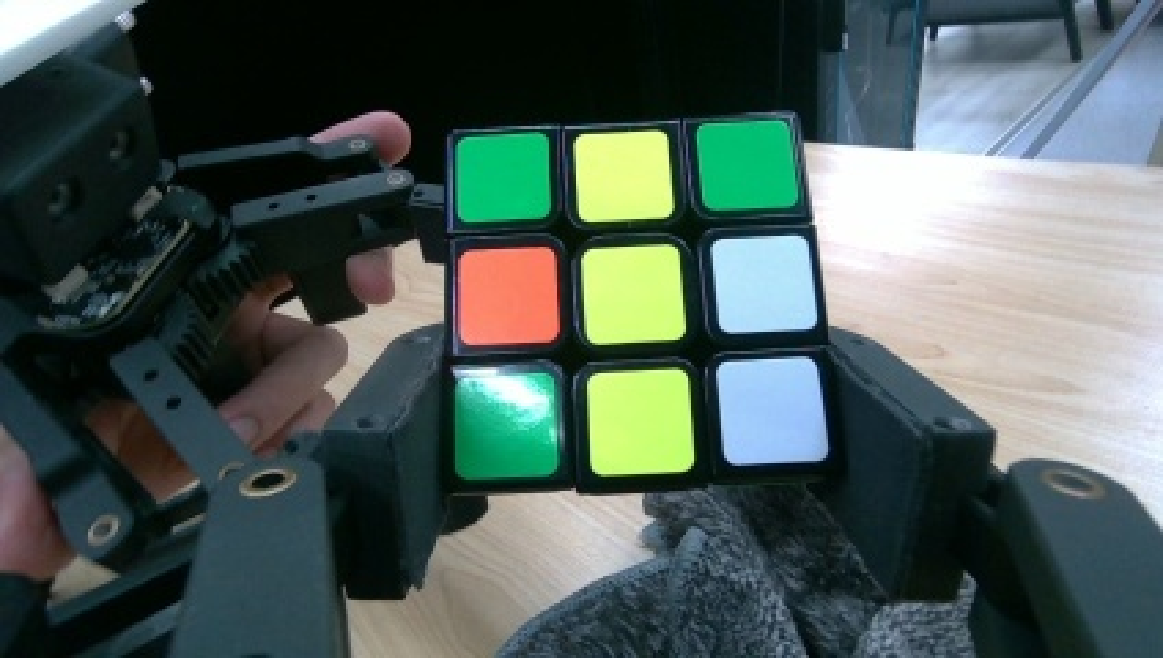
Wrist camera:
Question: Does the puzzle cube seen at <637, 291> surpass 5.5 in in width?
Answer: no

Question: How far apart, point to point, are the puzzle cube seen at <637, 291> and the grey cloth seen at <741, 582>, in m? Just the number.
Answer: 0.101

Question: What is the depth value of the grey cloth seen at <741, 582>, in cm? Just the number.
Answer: 15.6

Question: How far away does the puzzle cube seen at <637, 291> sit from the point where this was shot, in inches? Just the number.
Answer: 3.7

